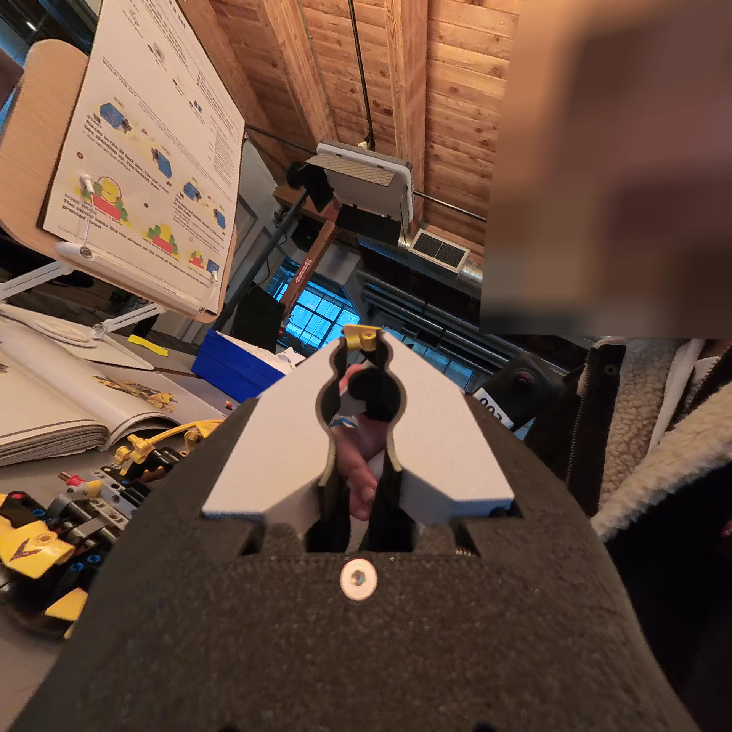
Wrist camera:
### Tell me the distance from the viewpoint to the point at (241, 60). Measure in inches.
141.6 inches

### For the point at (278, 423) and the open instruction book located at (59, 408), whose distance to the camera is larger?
the open instruction book located at (59, 408)

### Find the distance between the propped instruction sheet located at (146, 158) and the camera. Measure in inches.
17.1 inches

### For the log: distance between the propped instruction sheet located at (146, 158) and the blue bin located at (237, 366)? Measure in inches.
14.7 inches

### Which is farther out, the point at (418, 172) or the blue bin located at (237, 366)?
the point at (418, 172)

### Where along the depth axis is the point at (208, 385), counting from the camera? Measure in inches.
25.7 inches

